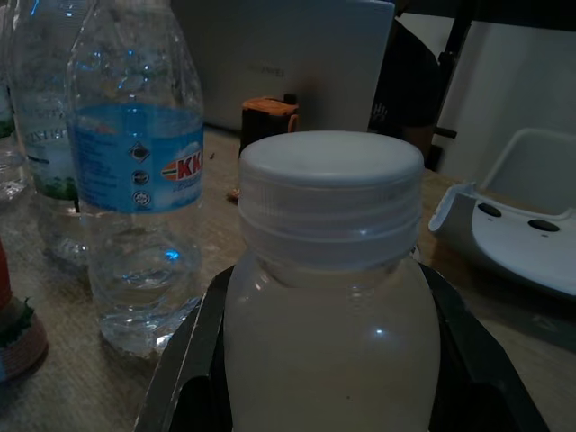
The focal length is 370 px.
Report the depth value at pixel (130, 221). Estimated at 181 mm.
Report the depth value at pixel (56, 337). Estimated at 221 mm.
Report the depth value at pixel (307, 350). Estimated at 65 mm.
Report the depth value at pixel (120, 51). Estimated at 160 mm.
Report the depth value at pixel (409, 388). Estimated at 67 mm.
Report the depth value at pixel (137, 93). Estimated at 163 mm.
